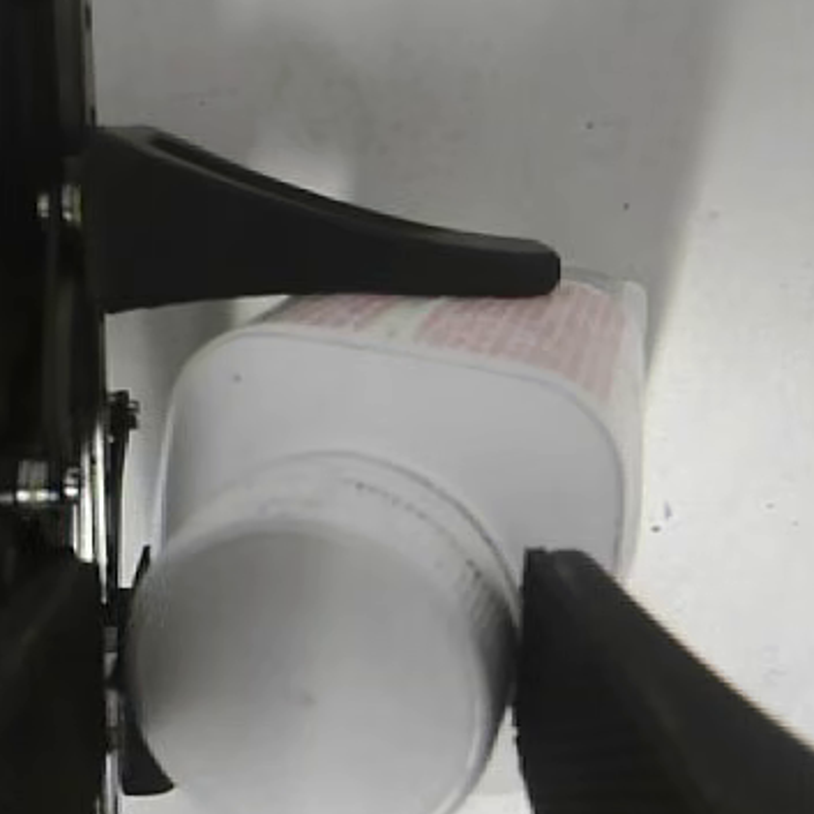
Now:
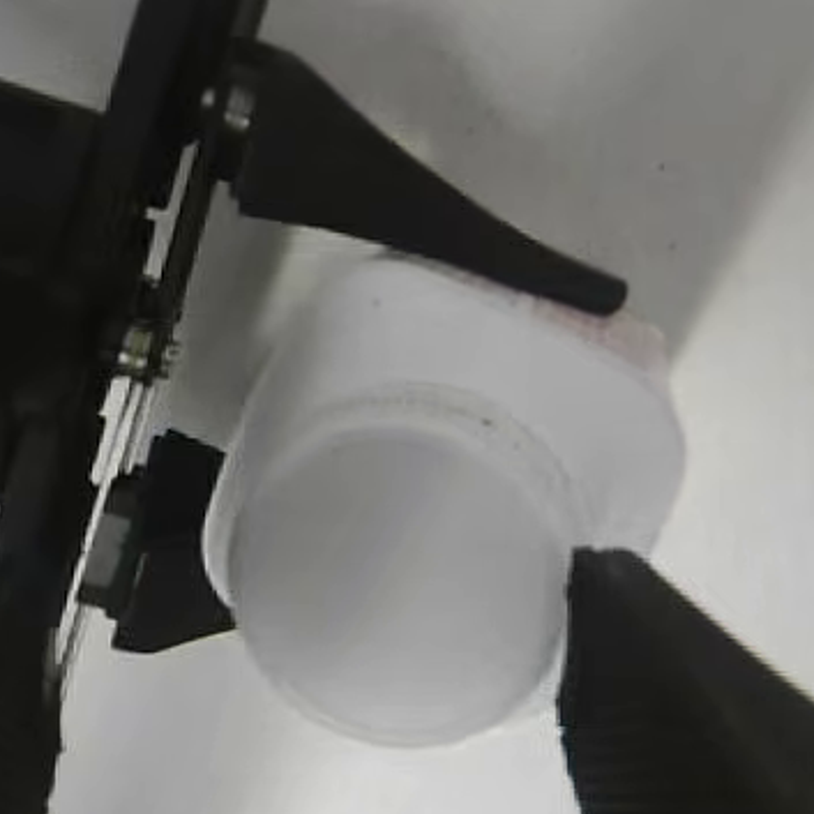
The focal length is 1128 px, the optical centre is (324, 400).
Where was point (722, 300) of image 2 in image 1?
[696, 242]
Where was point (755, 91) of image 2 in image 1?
[659, 12]
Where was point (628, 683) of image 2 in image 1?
on the gripper
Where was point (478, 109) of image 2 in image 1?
[381, 120]
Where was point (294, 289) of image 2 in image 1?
hidden
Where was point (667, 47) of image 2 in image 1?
out of view
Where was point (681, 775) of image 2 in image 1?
on the gripper
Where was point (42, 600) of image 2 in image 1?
on the gripper
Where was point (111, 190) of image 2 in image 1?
out of view
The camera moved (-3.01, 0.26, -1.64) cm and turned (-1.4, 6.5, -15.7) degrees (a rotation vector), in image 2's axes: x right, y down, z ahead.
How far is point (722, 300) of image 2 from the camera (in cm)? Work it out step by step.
Same point in image 1: (696, 242)
Lens distortion: small
Corrected for the turn = (696, 242) rotated by (1.4, -6.5, 15.7) degrees = (592, 306)
Disparity in x = 592 − 722 = -130 px
Pixels from centre = 592 − 324 = 268 px
Depth = (focal length × move right − pixels from centre × move ahead) ÷ disparity = (1128 × (-3.01) − 268 × (-1.64)) ÷ (-130) = (-3395.28 − (-439.52)) ÷ (-130) = -2955.76 ÷ (-130) = 22.7 cm
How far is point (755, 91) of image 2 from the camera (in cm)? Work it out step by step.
Same point in image 1: (659, 12)
Lens distortion: small
Corrected for the turn = (659, 12) rotated by (1.4, -6.5, 15.7) degrees = (620, 80)
Disparity in x = 620 − 755 = -135 px
Pixels from centre = 620 − 324 = 296 px
Depth = (focal length × move right − pixels from centre × move ahead) ÷ disparity = (1128 × (-3.01) − 296 × (-1.64)) ÷ (-135) = (-3395.28 − (-485.44)) ÷ (-135) = -2909.84 ÷ (-135) = 21.6 cm
